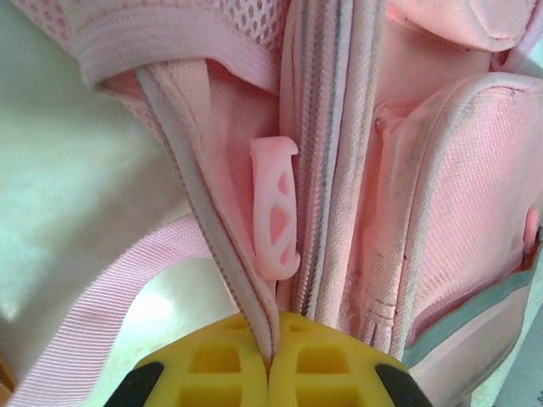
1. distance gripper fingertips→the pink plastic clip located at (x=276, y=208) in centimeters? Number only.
3.5
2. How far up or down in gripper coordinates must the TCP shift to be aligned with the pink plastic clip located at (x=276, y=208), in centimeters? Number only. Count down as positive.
-3.5
